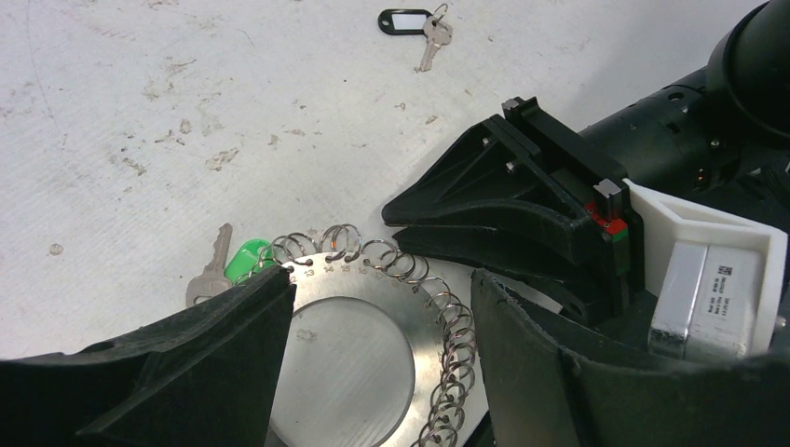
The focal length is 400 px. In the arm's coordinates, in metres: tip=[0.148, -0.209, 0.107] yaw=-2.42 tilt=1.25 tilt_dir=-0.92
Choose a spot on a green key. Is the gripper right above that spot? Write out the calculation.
Green key: pixel (242, 263)
Going straight down, the gripper lands at: (348, 313)
Error right in the picture ≈ -0.064 m
Error up in the picture ≈ 0.026 m
Picture right, in the arm's axes = (cos(yaw), sin(yaw)) = (cos(-2.42), sin(-2.42)) = (-0.751, -0.661)
Picture up, in the arm's axes = (-sin(yaw), cos(yaw)) = (0.661, -0.751)
Move = error right × picture right + error up × picture up = -0.064 × (-0.751, -0.661) + 0.026 × (0.661, -0.751) = (0.065, 0.023) m
Goal = tip + move = (0.148, -0.209) + (0.065, 0.023) = (0.213, -0.186) m
Distance to move = √(0.065² + 0.023²) = 0.069 m
Lined up (within 0.02 m)? 0.069 ≥ 0.02, so no
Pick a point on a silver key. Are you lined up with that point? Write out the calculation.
Silver key: pixel (210, 283)
Going straight down, the gripper lands at: (348, 313)
Error right in the picture ≈ -0.080 m
Error up in the picture ≈ 0.013 m
Picture right, in the arm's axes = (cos(yaw), sin(yaw)) = (cos(-2.42), sin(-2.42)) = (-0.751, -0.661)
Picture up, in the arm's axes = (-sin(yaw), cos(yaw)) = (0.661, -0.751)
Move = error right × picture right + error up × picture up = -0.080 × (-0.751, -0.661) + 0.013 × (0.661, -0.751) = (0.069, 0.043) m
Goal = tip + move = (0.148, -0.209) + (0.069, 0.043) = (0.217, -0.166) m
Distance to move = √(0.069² + 0.043²) = 0.081 m
Lined up (within 0.02 m)? 0.081 ≥ 0.02, so no
